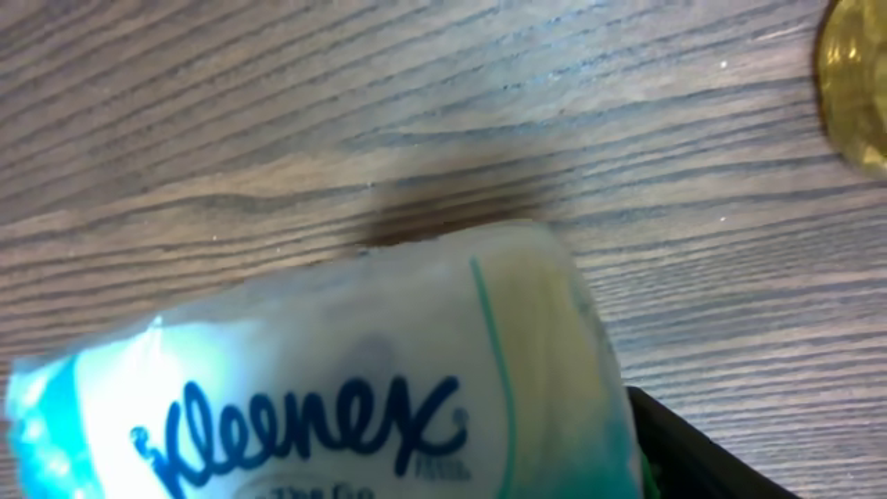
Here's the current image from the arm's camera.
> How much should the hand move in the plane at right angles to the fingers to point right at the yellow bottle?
About 10.6 centimeters to the right and 7.1 centimeters up.
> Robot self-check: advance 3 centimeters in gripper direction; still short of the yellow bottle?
yes
